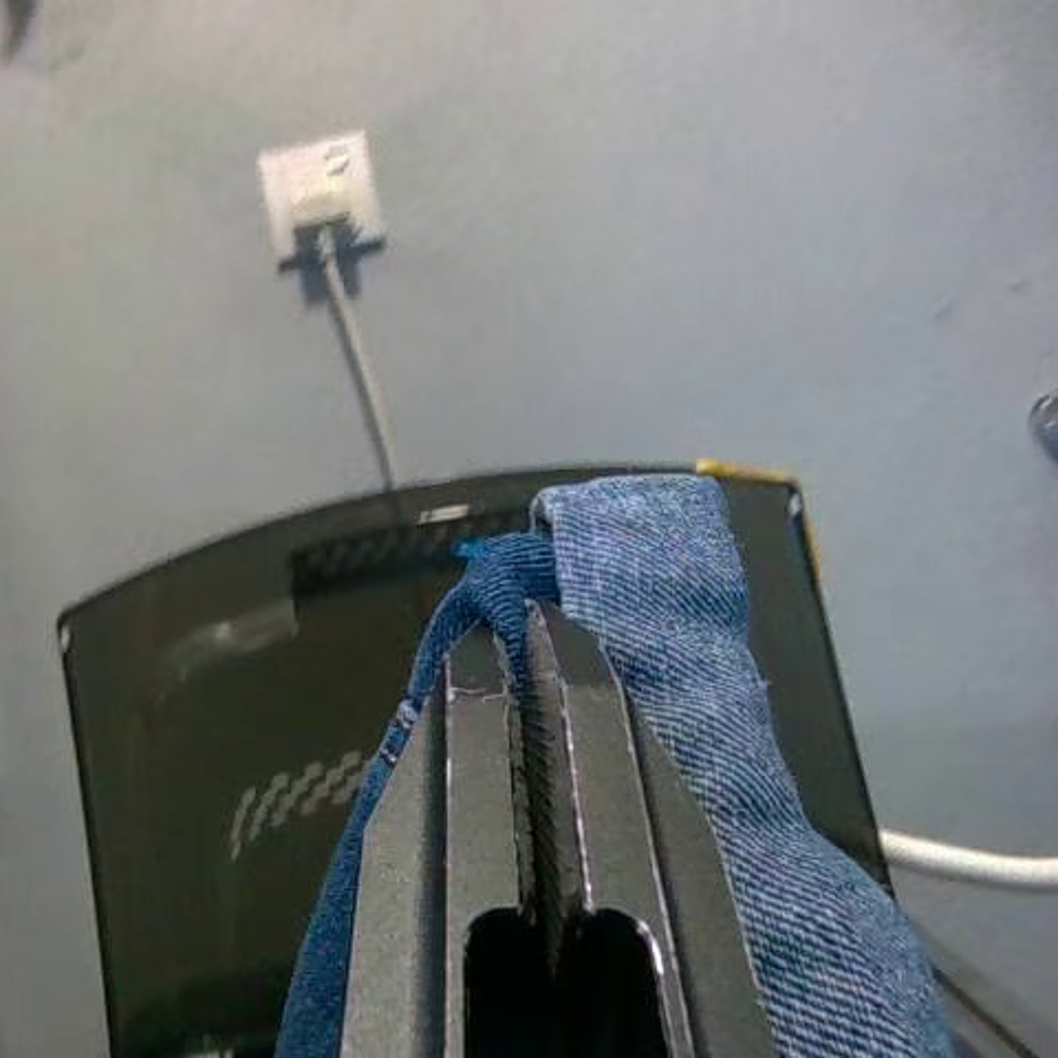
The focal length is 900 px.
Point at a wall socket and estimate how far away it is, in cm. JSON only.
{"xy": [331, 166], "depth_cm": 65.7}
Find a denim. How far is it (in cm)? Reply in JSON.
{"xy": [640, 563], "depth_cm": 12.0}
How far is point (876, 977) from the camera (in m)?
0.086
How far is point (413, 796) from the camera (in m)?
0.078
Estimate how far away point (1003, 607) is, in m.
0.582
